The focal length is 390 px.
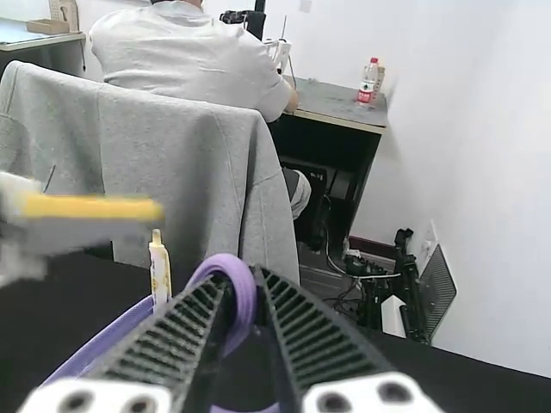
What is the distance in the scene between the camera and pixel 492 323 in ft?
3.218

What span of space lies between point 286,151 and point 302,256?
0.530m

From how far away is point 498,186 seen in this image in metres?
1.123

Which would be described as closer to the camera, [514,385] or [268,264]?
[514,385]

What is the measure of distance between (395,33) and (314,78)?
0.382m

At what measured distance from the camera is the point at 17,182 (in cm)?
14.9

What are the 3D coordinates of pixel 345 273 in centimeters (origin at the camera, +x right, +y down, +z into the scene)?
(35.6, 33.2, 182.5)

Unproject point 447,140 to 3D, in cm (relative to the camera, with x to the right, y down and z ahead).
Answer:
(72.8, -25.4, 160.1)

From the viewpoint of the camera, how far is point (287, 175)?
1155 millimetres

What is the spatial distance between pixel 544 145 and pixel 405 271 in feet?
2.610

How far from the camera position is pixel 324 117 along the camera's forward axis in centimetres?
150.4

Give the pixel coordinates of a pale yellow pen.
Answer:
(157, 259)

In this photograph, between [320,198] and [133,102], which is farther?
[320,198]

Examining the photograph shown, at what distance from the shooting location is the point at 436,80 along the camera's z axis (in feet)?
5.068

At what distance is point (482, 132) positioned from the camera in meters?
1.315

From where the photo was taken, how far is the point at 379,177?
176.2 centimetres

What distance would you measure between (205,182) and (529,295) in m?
0.742
